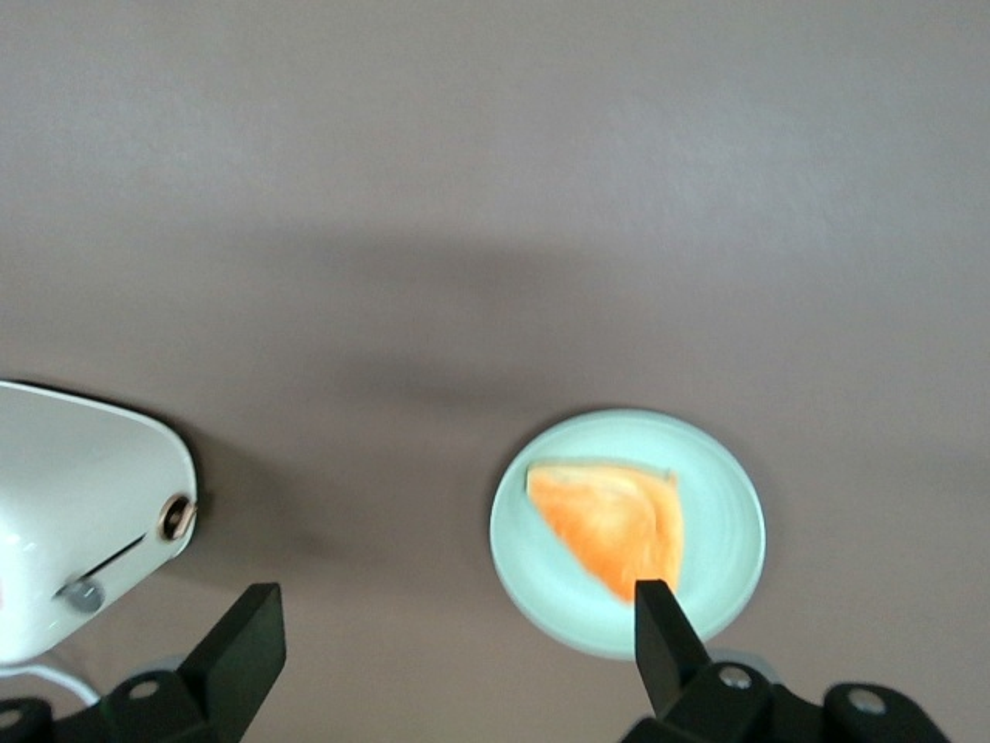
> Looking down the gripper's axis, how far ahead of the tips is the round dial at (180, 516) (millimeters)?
316
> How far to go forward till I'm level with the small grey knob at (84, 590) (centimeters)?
20.9
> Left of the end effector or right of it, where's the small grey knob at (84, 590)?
left
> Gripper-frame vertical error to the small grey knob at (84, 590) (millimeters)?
down by 114
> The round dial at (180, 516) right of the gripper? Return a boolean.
false
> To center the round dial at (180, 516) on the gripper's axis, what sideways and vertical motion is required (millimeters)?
left by 255; down by 105
